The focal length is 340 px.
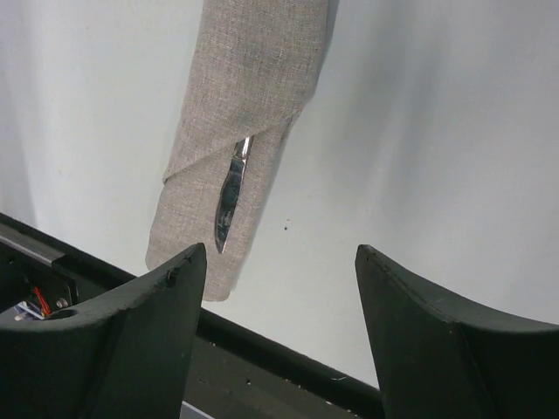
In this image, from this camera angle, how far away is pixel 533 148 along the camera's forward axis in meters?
0.20

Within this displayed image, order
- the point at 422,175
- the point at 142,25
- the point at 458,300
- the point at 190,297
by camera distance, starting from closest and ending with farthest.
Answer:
the point at 458,300
the point at 190,297
the point at 422,175
the point at 142,25

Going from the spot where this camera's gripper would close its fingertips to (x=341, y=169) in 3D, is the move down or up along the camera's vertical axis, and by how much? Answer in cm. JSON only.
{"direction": "up", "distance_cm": 4.7}

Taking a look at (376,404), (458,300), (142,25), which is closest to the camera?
(458,300)

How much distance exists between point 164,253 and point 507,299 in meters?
0.28

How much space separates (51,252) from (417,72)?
49.6 cm

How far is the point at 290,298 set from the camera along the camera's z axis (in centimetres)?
31.2

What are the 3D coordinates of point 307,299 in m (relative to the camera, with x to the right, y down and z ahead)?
(0.022, 0.079, 0.305)

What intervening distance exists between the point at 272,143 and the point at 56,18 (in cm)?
23.9

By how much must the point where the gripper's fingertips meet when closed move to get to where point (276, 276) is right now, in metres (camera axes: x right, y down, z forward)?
(-0.005, 0.041, 0.158)

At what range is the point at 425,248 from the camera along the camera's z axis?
246mm

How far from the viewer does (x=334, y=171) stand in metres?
0.25

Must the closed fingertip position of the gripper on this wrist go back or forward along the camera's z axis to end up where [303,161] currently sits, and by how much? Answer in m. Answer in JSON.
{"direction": "forward", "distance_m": 0.109}

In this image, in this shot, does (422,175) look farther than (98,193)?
No

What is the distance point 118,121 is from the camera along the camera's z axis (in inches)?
12.45

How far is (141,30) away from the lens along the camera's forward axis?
0.893ft

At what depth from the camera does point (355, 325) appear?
0.964 ft

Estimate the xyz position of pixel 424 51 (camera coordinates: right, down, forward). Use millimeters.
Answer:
(85, -96, 202)

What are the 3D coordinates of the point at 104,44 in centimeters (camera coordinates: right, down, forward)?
(-15.4, -14.5, 29.1)

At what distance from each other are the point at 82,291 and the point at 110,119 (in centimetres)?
25.0

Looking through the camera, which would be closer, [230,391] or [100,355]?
[100,355]

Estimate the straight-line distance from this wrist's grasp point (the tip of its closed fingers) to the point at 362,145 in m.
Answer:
0.12

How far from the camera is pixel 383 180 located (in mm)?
240

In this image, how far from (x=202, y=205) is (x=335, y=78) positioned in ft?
0.48

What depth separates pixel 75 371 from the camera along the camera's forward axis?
57mm

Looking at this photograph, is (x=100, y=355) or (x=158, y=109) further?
(x=158, y=109)

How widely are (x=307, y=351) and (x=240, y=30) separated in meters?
0.28
